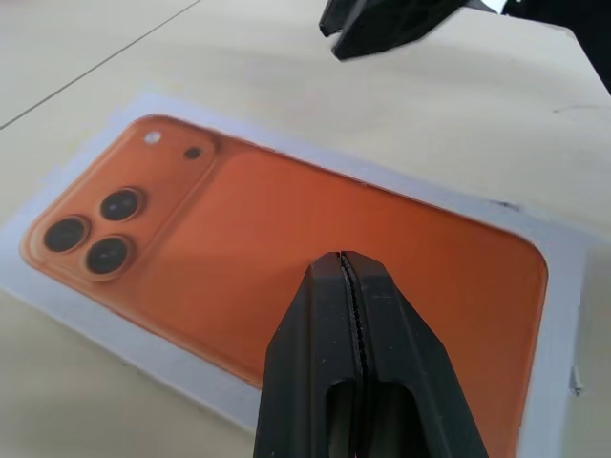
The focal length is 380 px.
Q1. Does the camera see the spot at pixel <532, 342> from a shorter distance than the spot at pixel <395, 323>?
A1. No

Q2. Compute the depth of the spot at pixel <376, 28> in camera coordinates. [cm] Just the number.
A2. 13.0

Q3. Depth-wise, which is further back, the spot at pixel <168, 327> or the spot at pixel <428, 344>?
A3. spot at pixel <168, 327>

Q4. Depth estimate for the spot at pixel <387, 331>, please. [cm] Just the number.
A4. 6.4

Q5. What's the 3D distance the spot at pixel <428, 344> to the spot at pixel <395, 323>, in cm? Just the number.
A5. 0.6

